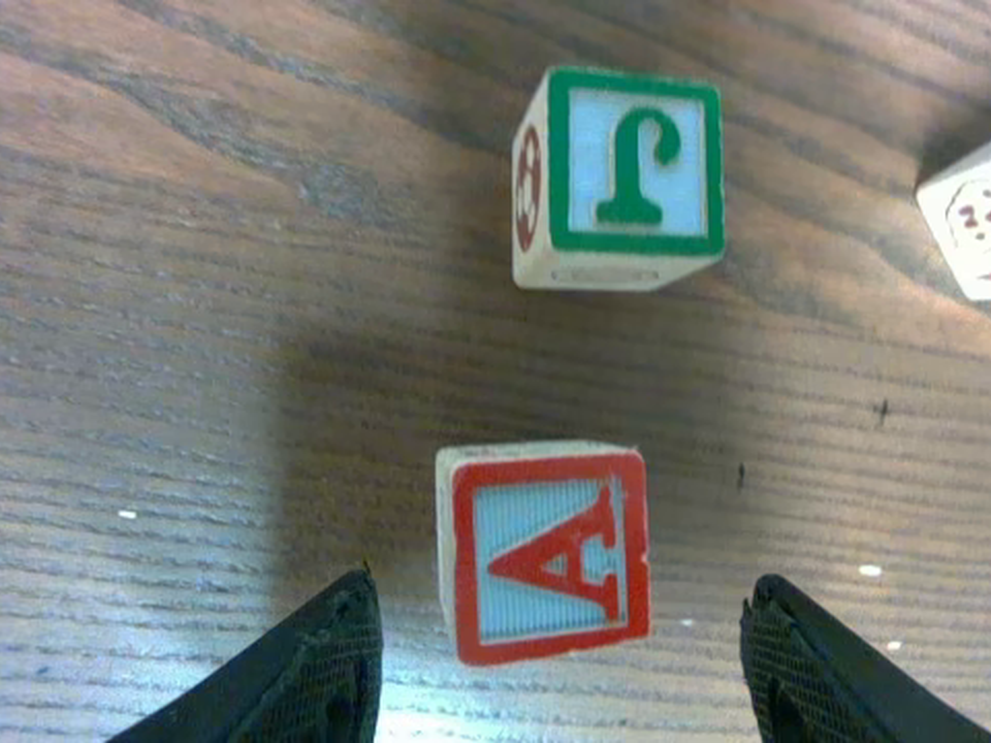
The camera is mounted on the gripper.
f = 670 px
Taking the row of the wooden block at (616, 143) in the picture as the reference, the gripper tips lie below it.
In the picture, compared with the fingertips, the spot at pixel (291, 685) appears lower.
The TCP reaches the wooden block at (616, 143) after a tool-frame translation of 9 mm to the right, 58 mm up and 38 mm forward.
